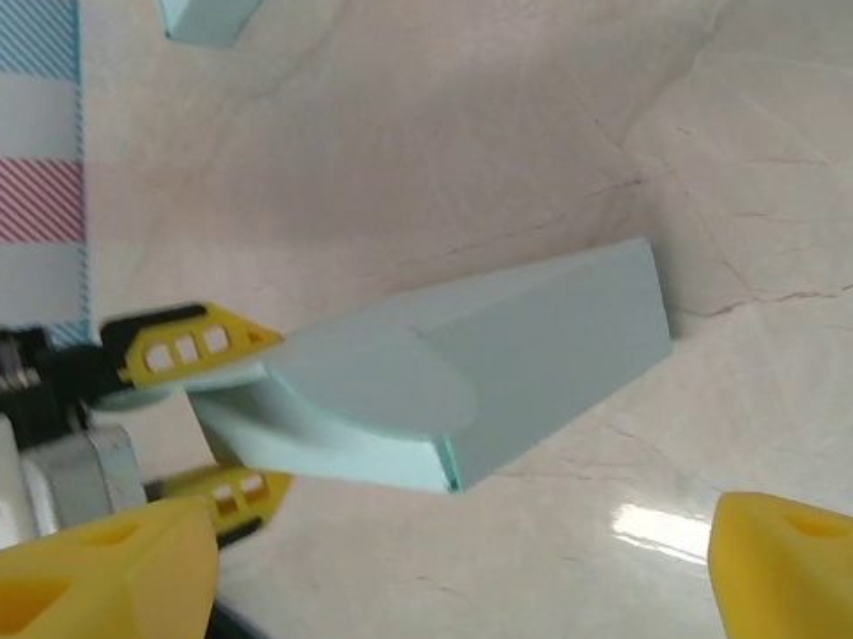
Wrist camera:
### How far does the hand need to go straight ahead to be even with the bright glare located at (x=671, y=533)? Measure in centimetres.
Looks like 10.9cm.

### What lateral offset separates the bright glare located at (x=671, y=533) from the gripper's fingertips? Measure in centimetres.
About 7.6cm to the right, I think.

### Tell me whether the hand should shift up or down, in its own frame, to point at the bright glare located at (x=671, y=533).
You'd move down.

